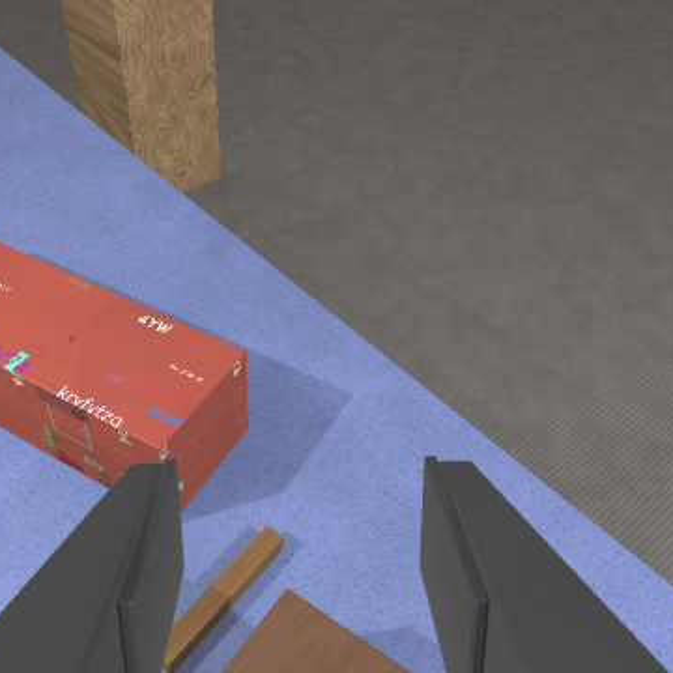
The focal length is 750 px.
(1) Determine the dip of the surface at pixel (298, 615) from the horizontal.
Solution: around 0 deg
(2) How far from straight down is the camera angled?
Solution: around 46 deg
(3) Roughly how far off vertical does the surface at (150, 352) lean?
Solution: around 90 deg
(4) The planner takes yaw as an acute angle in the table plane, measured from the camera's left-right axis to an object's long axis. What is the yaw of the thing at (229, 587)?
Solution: around 54 deg
